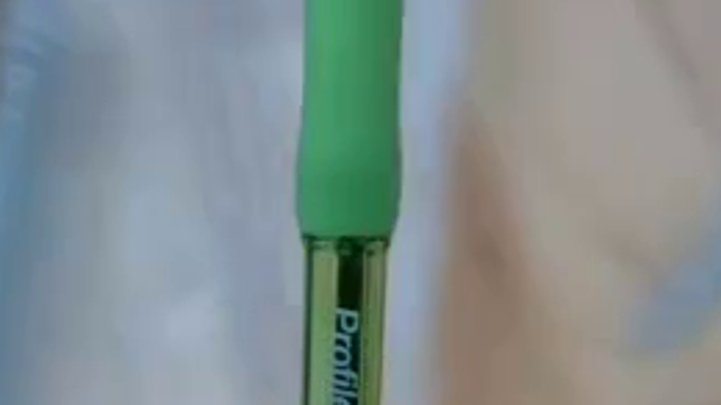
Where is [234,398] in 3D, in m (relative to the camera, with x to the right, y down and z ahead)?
(-0.033, 0.051, 0.228)

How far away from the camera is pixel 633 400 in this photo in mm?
190

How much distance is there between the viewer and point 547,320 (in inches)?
8.05

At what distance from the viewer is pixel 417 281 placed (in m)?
0.22

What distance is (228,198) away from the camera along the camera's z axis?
25.2 centimetres

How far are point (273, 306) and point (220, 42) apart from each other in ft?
0.28

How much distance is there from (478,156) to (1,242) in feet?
0.42

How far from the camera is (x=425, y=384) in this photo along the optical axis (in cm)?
21.0

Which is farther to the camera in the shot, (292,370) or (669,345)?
(292,370)

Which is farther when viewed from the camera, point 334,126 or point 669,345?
point 669,345

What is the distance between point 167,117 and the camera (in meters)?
0.27

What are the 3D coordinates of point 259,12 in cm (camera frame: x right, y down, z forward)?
(-3.0, -5.4, 26.8)

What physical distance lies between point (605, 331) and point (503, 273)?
0.089 feet

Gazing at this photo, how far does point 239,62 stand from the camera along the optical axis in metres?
0.27

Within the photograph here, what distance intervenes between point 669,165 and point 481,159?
4.3 cm

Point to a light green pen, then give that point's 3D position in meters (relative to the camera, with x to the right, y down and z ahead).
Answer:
[348, 178], at (-0.002, -0.002, 0.098)

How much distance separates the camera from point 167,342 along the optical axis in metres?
0.24

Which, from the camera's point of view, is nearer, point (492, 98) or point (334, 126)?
point (334, 126)
